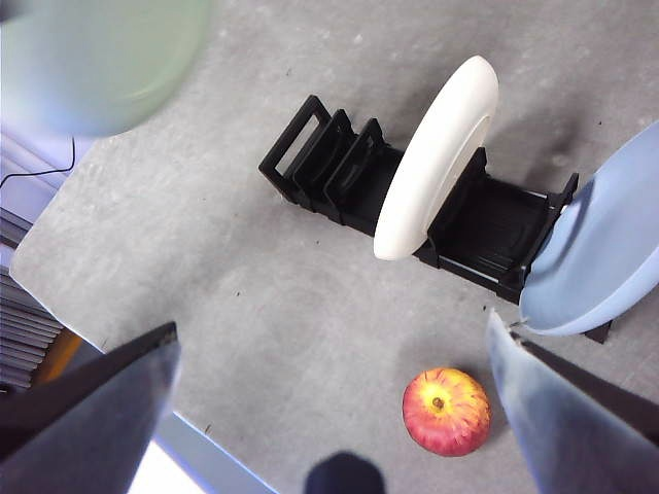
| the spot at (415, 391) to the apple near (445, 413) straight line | 3.0 cm. |
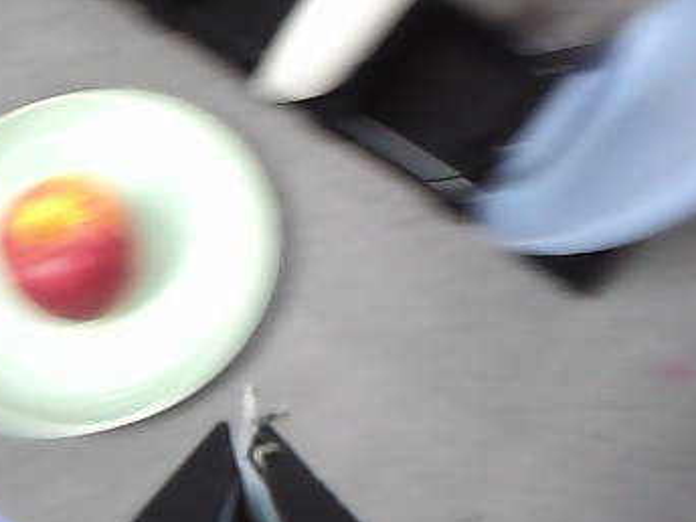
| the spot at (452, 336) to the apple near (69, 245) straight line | 20.6 cm. |
